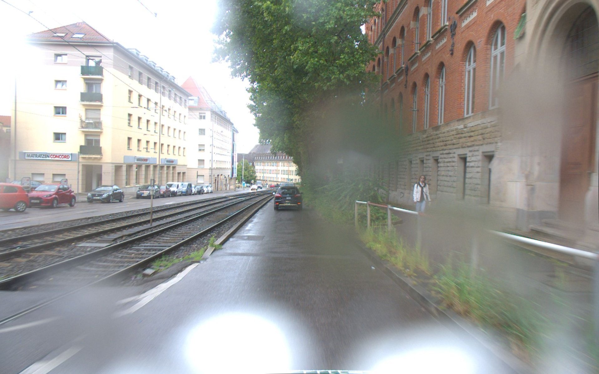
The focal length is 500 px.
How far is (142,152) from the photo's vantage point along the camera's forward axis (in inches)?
2629

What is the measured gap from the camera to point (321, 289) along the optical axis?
309 inches

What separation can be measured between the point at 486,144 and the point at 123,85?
5023 cm

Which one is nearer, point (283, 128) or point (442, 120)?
point (442, 120)

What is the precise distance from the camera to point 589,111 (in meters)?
10.9

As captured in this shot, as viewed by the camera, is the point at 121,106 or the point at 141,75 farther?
the point at 141,75

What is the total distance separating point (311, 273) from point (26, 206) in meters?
24.0

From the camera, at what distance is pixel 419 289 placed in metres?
7.15

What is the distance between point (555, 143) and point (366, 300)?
733 cm

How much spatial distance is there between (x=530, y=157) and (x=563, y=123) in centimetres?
103

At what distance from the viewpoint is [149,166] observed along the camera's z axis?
70.7 meters

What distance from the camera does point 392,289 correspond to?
7.93 meters

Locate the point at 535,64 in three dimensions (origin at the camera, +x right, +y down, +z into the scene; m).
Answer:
(5.52, -2.72, 12.04)

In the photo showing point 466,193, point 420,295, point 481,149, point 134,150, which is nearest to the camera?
point 420,295

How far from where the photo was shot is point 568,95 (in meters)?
11.7

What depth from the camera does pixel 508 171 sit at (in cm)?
1237

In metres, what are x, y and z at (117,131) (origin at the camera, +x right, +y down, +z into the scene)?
(-21.26, -5.64, 57.27)

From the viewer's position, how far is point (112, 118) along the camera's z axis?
55.6m

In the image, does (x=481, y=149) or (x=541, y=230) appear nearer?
(x=541, y=230)

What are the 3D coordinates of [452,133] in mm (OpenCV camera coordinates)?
(6348, -2075, 21643)

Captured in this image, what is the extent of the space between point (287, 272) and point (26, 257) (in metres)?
6.43

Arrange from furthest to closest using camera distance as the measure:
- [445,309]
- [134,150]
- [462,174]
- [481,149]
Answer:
[134,150] > [462,174] > [481,149] > [445,309]

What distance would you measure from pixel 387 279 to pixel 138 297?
4.15 metres
